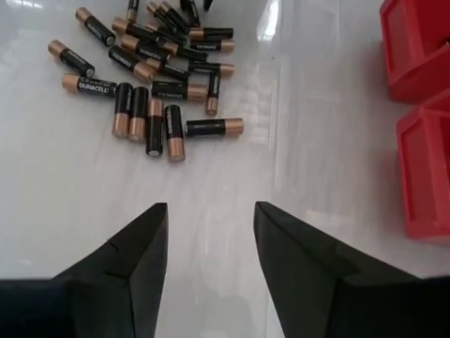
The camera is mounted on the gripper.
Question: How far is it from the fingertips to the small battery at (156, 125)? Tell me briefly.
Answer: The straight-line distance between the gripper tips and the small battery at (156, 125) is 156 mm.

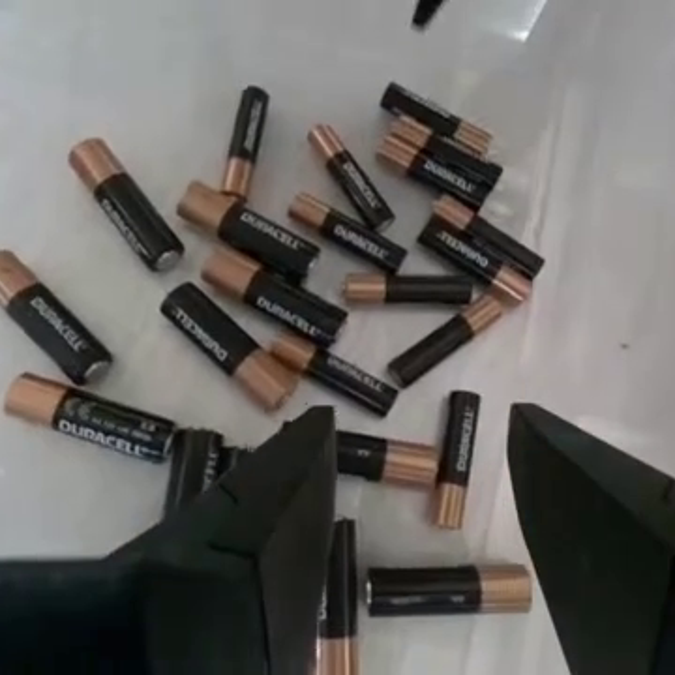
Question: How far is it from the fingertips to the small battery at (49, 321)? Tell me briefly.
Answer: The straight-line distance between the gripper tips and the small battery at (49, 321) is 129 mm.

